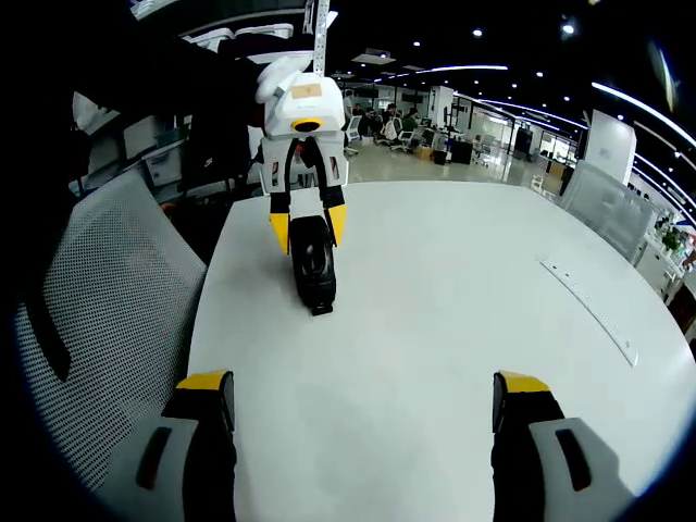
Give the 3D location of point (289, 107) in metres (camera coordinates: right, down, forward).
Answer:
(-0.055, -0.133, 0.153)

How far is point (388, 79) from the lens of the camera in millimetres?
4586

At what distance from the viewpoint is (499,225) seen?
0.453m

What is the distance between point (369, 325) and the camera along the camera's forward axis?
0.801ft

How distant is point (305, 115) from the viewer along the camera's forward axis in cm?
16.0

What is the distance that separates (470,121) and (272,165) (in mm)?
6267

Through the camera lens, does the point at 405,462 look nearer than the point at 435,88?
Yes

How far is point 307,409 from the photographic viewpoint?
168mm

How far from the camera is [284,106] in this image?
0.151 metres

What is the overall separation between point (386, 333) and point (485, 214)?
1.430 feet

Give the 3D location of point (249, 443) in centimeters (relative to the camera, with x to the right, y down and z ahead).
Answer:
(-8.9, 14.7, 13.6)

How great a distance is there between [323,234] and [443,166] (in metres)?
4.310

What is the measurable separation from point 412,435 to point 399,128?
17.333ft

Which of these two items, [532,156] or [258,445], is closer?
[258,445]

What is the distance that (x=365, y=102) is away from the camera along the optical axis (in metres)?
4.935

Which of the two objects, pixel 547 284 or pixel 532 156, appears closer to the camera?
pixel 547 284

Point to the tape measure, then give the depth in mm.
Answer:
[312,262], 238 mm

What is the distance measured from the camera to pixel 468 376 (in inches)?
7.48
